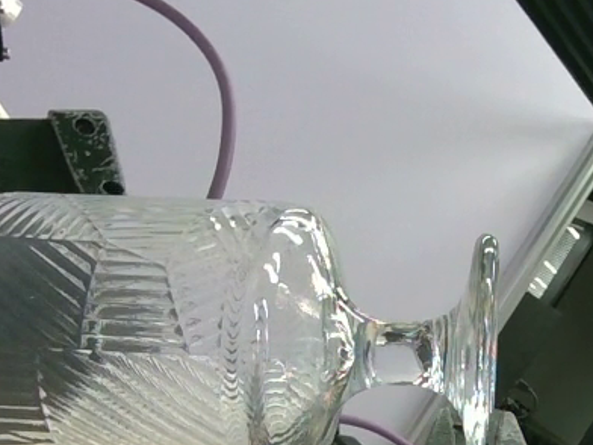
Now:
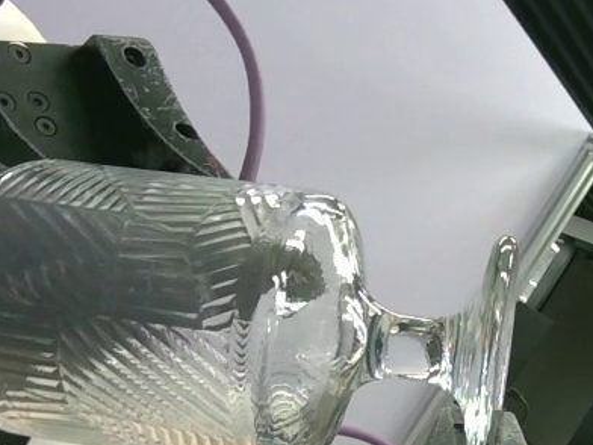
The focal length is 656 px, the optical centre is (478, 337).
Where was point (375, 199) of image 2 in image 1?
[379, 192]
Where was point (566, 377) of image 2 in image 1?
[585, 366]
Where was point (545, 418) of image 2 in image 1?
[562, 405]
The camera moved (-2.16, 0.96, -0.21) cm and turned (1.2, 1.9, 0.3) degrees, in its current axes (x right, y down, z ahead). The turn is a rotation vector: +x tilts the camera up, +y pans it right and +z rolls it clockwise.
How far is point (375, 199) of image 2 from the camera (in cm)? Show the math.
Same point in image 1: (379, 192)
Lens distortion: small
Without the rotation = (379, 192) rotated by (-1.2, -1.9, -0.3) degrees = (356, 206)
Parallax in x = 356 − 375 = -19 px
Pixels from centre = 356 − 478 = -122 px
Depth = (focal length × move right − pixels from centre × move ahead) / parallax = (656 × (-2.16) − (-122) × (-0.21)) / (-19) = (-1416.96 − 25.62) / (-19) = -1442.58 / (-19) = 75.9 cm
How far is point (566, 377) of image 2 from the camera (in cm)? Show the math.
Same point in image 1: (585, 366)
Lens distortion: small
Without the rotation = (585, 366) rotated by (-1.2, -1.9, -0.3) degrees = (563, 379)
Parallax in x = 563 − 566 = -3 px, too small to triangulate
Depth ≈ 466.2 cm
